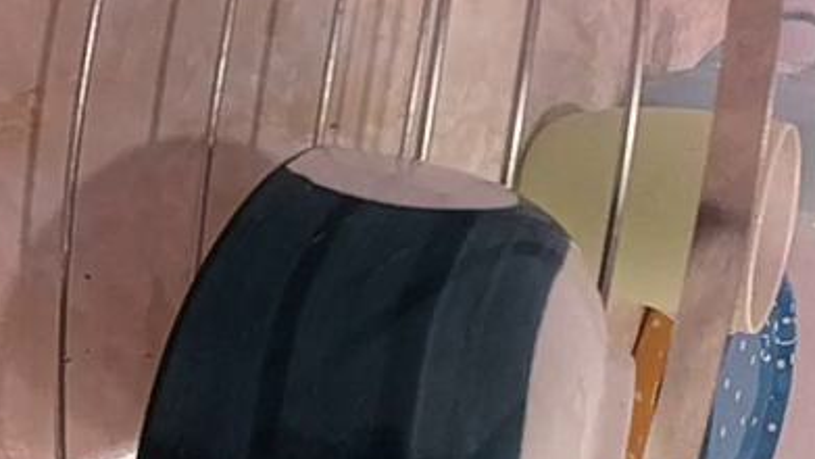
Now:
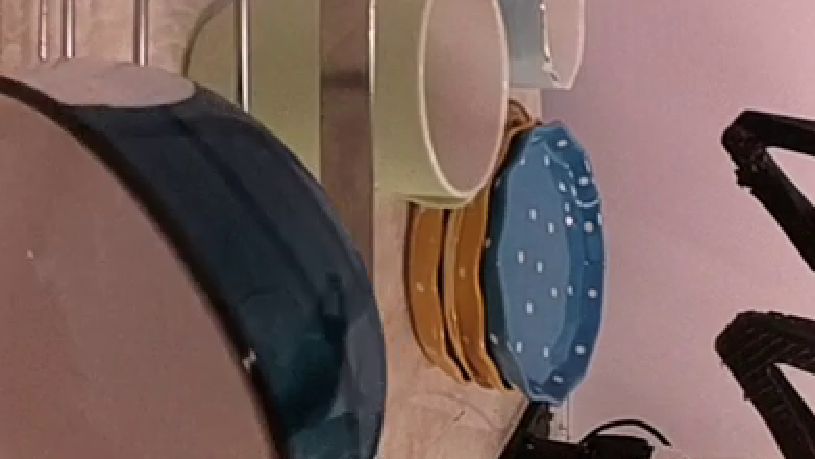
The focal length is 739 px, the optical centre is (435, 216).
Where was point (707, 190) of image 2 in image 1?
out of view
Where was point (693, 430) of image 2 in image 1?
out of view
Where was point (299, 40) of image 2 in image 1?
[646, 169]
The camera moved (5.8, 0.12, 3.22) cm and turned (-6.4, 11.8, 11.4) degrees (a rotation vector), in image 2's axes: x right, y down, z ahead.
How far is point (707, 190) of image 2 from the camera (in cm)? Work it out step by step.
In image 1: out of view, so can't triangulate
Estimated depth ~ 74.3 cm
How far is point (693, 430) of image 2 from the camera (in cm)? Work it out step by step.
In image 1: out of view, so can't triangulate
Estimated depth ~ 84.0 cm
